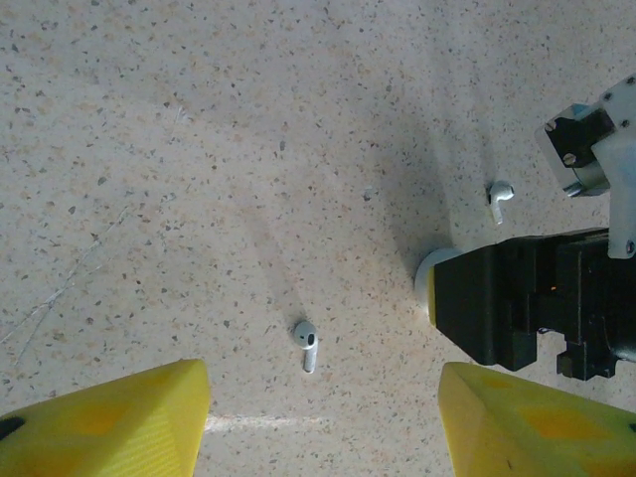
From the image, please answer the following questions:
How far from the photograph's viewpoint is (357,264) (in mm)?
251

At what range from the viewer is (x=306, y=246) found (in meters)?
0.234

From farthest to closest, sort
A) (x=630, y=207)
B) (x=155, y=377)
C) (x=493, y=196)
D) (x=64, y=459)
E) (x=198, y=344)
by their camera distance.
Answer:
(x=493, y=196) → (x=198, y=344) → (x=630, y=207) → (x=155, y=377) → (x=64, y=459)

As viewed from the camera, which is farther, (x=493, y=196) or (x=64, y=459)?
(x=493, y=196)

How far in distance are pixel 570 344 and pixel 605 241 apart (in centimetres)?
4.7

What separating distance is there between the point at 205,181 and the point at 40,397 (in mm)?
129

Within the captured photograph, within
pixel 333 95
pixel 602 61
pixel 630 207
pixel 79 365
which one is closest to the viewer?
pixel 630 207

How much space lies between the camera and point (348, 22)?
0.236 meters

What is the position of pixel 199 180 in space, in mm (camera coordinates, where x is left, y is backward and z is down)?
(63, -204, -30)

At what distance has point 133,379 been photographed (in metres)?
0.078

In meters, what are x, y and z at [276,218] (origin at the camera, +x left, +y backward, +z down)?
(0.024, -0.225, -0.011)

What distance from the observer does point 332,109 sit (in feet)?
0.772

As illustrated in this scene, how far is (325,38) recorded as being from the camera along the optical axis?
23.0 cm

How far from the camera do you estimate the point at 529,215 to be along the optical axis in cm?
32.2

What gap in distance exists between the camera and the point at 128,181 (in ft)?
0.622

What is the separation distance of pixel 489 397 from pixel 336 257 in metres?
0.174

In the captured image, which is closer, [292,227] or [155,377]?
[155,377]

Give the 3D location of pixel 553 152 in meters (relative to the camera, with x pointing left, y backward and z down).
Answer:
(-0.116, -0.190, -0.042)

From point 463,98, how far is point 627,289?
174 millimetres

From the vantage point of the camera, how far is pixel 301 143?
228mm

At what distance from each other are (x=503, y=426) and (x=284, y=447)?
0.206m

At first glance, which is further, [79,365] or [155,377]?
[79,365]

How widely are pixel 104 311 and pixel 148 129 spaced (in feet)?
0.303
